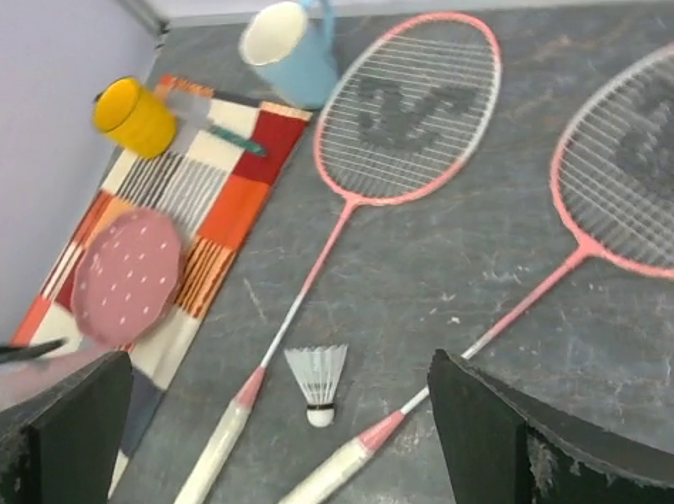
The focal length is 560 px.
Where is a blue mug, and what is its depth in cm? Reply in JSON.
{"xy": [282, 43], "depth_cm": 62.8}
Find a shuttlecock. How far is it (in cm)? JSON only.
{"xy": [316, 368], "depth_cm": 52.6}
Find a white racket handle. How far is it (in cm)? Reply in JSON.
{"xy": [351, 457], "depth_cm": 50.5}
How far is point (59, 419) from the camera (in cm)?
10.2
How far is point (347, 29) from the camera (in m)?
0.70
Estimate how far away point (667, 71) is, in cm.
48.9
